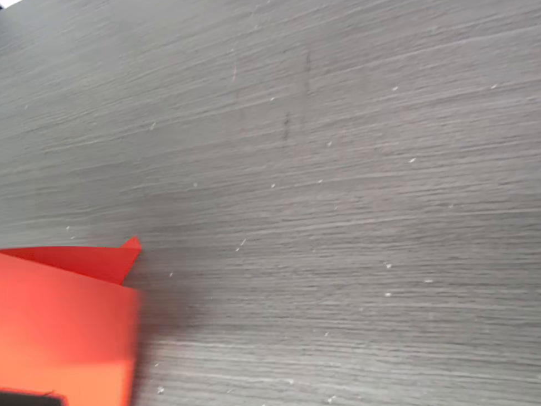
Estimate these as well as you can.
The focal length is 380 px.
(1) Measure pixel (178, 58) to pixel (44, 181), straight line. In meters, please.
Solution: 0.170 meters
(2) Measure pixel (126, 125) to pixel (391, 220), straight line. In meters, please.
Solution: 0.248 meters
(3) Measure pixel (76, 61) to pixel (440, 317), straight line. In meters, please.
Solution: 0.419 meters
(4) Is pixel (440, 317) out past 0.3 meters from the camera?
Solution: no
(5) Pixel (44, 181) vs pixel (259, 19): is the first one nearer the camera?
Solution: no
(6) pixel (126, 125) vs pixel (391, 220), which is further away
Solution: pixel (126, 125)
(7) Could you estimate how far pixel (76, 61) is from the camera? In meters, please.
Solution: 0.421 meters
